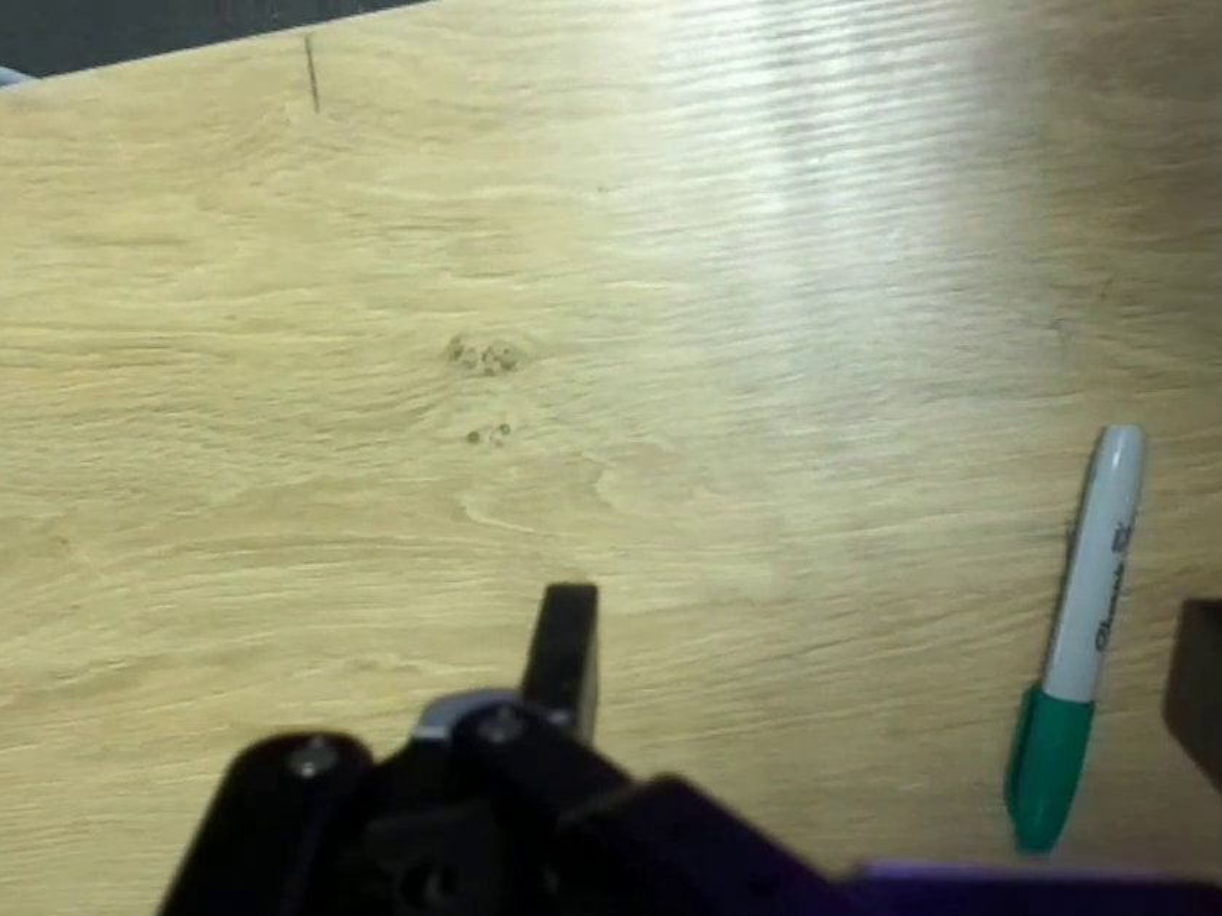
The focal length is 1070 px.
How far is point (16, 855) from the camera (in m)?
0.409
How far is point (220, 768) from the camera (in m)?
0.391
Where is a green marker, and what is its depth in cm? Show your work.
Pixel: (1083, 637)
Endpoints: (1026, 855), (1118, 426)
Apparent span = √((1118 − 1026)² + (855 − 426)²) = 439 px
Real span ≈ 14.1 cm
Depth = focal length × real span ÷ apparent span = 1070 × 14.1 ÷ 439 = 34.4 cm
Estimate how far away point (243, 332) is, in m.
0.373
